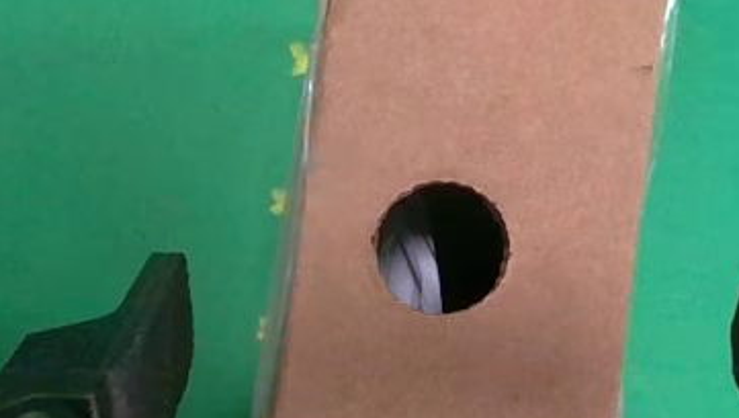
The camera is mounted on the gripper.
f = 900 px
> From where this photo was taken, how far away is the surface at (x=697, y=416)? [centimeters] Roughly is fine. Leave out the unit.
38
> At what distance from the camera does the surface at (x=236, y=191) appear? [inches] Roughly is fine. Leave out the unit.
15
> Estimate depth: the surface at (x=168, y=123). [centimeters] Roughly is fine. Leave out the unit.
38
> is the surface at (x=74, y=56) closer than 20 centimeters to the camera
No.
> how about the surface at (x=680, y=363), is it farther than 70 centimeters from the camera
No.
